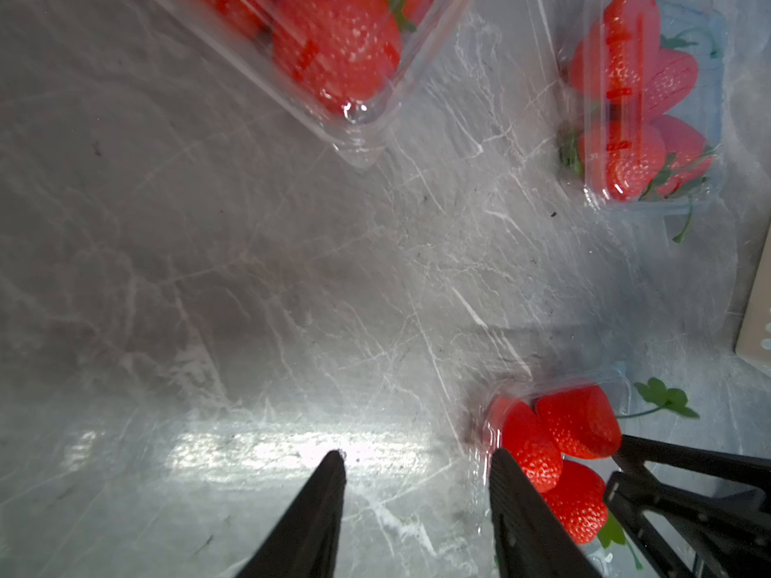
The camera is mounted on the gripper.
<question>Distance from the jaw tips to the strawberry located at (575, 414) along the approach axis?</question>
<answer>64 mm.</answer>
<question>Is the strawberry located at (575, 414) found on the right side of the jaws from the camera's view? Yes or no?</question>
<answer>Yes.</answer>
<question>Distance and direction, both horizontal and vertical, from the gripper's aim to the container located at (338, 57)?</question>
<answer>Left by 24 mm / up by 101 mm.</answer>
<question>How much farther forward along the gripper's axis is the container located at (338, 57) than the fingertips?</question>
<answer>50 mm.</answer>
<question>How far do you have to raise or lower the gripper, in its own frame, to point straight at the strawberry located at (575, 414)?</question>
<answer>Down by 49 mm.</answer>
